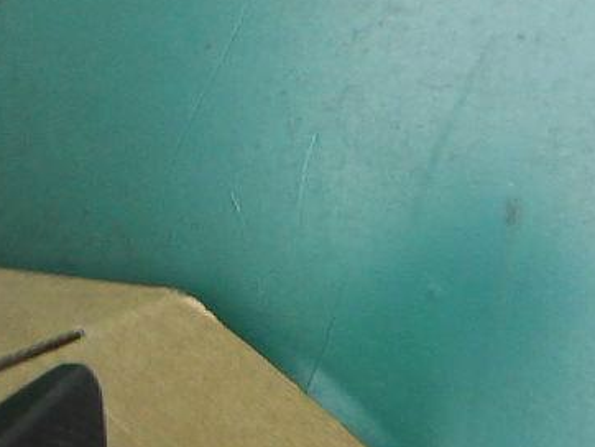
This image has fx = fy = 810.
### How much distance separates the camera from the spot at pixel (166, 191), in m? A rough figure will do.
I'd say 0.29 m.

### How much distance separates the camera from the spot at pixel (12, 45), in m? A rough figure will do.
I'd say 0.30 m.

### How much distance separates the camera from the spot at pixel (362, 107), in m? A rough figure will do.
I'd say 0.27 m.

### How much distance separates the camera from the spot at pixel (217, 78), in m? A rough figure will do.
I'd say 0.29 m.

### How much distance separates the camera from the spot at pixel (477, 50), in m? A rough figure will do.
I'd say 0.27 m.

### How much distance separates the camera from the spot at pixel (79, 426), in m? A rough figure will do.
I'd say 0.12 m.

